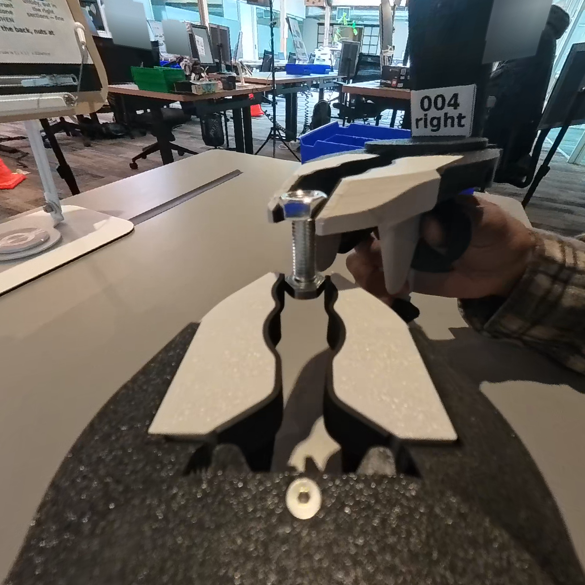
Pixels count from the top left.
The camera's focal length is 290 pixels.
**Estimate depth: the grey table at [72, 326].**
Roughly 0.286 meters from the viewpoint.

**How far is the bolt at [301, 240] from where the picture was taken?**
The camera is 0.117 meters from the bolt at [301, 240].

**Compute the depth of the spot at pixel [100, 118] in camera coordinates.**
That's 4.390 meters.

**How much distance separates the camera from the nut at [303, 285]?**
Depth: 0.127 meters.

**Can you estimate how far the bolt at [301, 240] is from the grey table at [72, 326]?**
About 0.275 meters apart.

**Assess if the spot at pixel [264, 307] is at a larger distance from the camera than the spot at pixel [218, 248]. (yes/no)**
no

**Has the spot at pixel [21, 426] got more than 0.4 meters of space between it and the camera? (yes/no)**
no

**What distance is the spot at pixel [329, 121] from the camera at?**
Approximately 4.635 meters.

